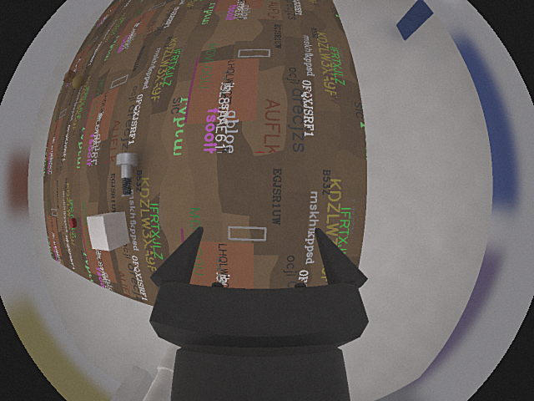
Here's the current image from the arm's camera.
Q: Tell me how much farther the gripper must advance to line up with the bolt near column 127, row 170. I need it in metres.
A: The bolt near column 127, row 170 is 0.118 m ahead.
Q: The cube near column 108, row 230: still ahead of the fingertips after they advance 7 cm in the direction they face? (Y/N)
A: N
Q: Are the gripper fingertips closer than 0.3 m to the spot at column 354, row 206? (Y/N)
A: Y
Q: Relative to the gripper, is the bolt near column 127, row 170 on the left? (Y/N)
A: Y
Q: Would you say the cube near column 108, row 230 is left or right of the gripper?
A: I'd say left.
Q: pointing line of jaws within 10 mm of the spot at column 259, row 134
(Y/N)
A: N
